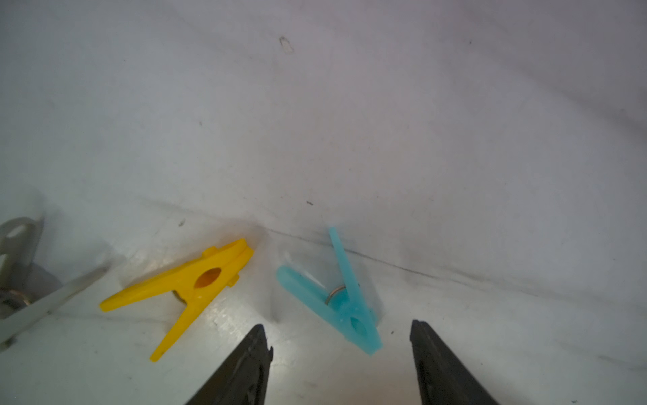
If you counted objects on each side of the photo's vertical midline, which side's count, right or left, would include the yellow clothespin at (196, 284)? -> left
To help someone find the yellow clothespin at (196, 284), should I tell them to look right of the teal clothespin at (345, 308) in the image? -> no
